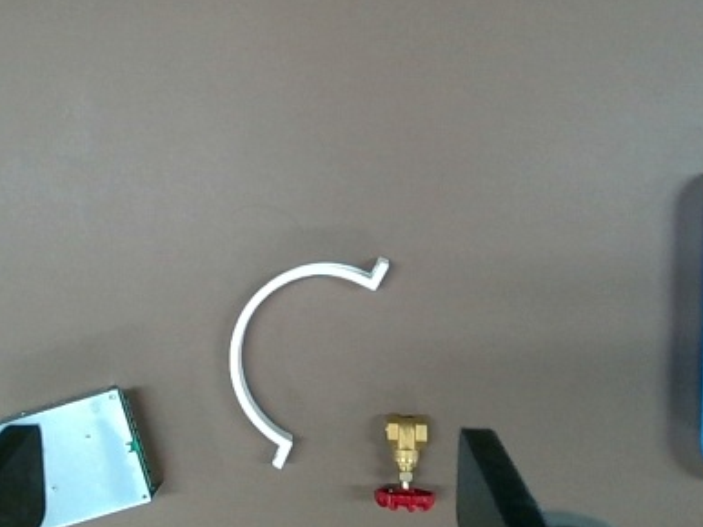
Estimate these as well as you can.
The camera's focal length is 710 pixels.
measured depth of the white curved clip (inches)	23.5
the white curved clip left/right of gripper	right
